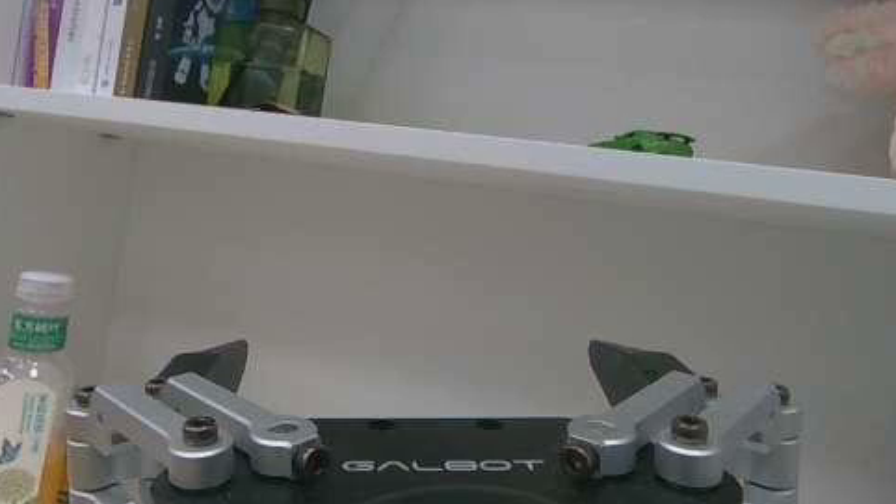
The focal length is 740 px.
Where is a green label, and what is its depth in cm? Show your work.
Position in the image: (34, 333)
Edges: (11, 330), (66, 335)
Size in pixels = √((66 − 11)² + (335 − 330)²) = 55 px
Actual size ≈ 4.0 cm
Depth = focal length × actual size ÷ size in pixels = 740 × 4.0 ÷ 55 = 53.8 cm
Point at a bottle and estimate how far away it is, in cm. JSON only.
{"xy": [21, 460], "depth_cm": 54.3}
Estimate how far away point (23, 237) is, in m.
0.67
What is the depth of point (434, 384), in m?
0.67
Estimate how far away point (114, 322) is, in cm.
79.0
